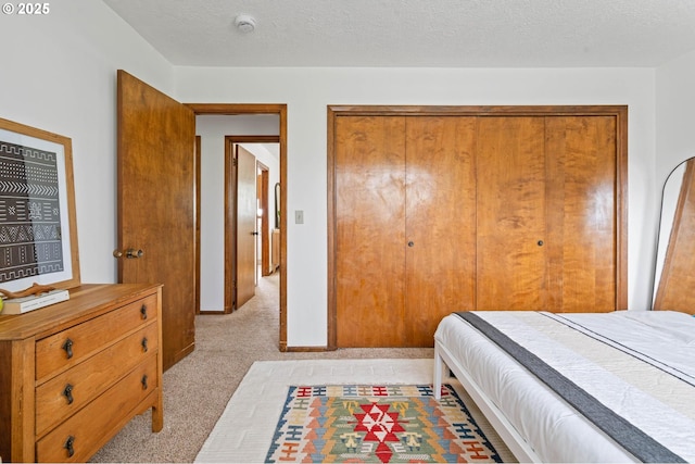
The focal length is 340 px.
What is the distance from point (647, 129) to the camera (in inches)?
116

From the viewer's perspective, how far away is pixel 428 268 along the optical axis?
117 inches

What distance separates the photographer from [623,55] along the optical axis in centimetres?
272

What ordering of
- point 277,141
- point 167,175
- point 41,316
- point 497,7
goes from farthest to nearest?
point 277,141, point 167,175, point 497,7, point 41,316

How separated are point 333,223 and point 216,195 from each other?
6.20 feet

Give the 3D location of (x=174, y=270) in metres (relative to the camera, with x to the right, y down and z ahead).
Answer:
(-1.33, 0.29, 2.62)

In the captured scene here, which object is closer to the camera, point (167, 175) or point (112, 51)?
point (112, 51)

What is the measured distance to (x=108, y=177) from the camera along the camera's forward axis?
6.91 ft

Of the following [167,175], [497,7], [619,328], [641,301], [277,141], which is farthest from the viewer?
[277,141]

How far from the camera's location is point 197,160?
160 inches

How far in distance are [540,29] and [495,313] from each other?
195 cm

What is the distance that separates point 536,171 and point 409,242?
1268 mm

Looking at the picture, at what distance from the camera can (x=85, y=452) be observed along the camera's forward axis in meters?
1.27

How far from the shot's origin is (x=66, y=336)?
1173 mm

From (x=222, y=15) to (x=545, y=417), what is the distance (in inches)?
104

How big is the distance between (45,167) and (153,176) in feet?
2.53

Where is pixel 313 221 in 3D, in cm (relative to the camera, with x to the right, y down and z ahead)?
(-29, -9, 293)

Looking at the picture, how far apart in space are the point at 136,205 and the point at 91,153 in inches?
14.7

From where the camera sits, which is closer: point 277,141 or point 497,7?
point 497,7

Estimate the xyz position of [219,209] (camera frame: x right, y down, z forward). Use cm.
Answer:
(-153, -27, 409)

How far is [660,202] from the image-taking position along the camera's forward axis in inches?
115

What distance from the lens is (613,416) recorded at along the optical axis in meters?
0.94
